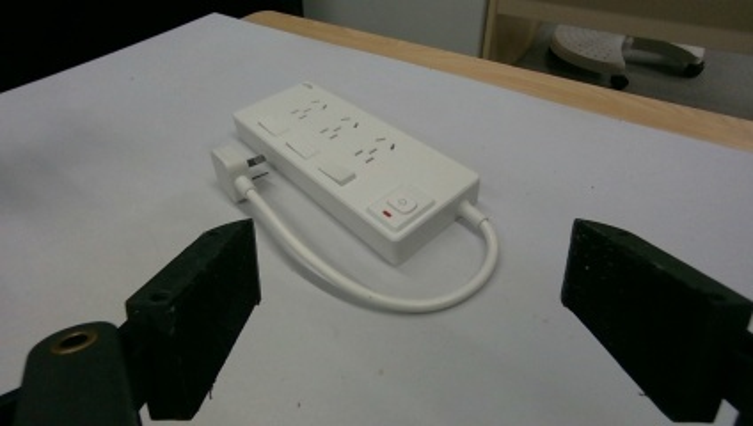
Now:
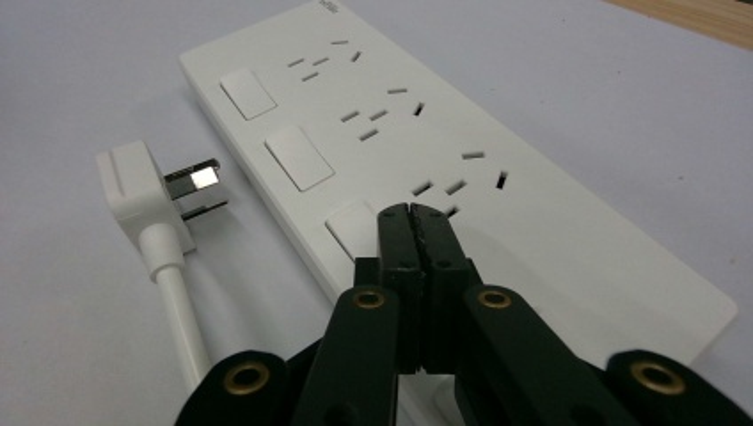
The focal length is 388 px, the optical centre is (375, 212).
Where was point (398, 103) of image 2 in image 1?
[346, 123]
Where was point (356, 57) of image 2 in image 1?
[324, 107]
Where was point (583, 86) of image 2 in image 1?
[442, 114]
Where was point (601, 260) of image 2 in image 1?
[430, 167]
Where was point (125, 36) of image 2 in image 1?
[187, 110]
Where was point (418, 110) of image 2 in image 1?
[355, 125]
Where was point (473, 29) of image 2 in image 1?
[386, 92]
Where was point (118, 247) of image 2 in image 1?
[213, 200]
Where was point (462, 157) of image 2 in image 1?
[375, 140]
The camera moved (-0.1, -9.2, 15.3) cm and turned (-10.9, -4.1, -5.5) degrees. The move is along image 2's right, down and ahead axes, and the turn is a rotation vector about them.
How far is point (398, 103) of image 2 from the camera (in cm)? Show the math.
Same point in image 1: (346, 123)
Lens distortion: small
Corrected for the turn = (346, 123) rotated by (10.9, 4.1, 5.5) degrees = (386, 40)
Parallax in y = 40 - 103 = -63 px
Pixels from centre = 40 - 212 = -172 px
Depth = (focal length * move down - pixels from centre * move ahead) / parallax = (388 * (-9.2) - (-172) * 15.3) / (-63) = (-3569.6 - (-2631.6)) / (-63) = -938 / (-63) = 14.9 cm
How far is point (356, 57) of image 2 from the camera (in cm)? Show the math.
Same point in image 1: (324, 107)
Lens distortion: small
Corrected for the turn = (324, 107) rotated by (10.9, 4.1, 5.5) degrees = (364, 20)
Parallax in y = 20 - 57 = -37 px
Pixels from centre = 20 - 212 = -192 px
Depth = (focal length * move down - pixels from centre * move ahead) / parallax = (388 * (-9.2) - (-192) * 15.3) / (-37) = (-3569.6 - (-2937.6)) / (-37) = -632 / (-37) = 17.1 cm
